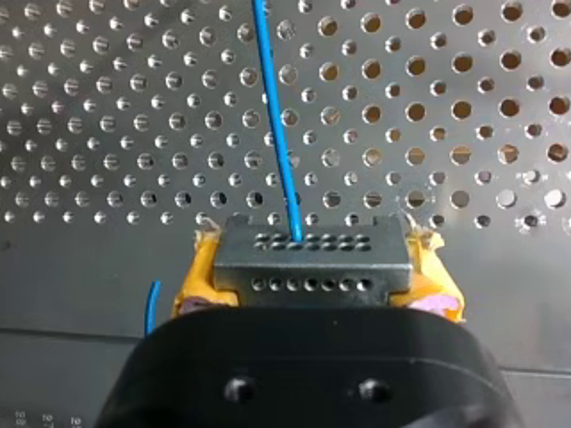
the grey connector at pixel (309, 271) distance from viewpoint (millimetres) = 115
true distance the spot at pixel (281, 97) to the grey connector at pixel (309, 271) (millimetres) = 166
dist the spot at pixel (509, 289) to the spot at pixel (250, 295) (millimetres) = 185
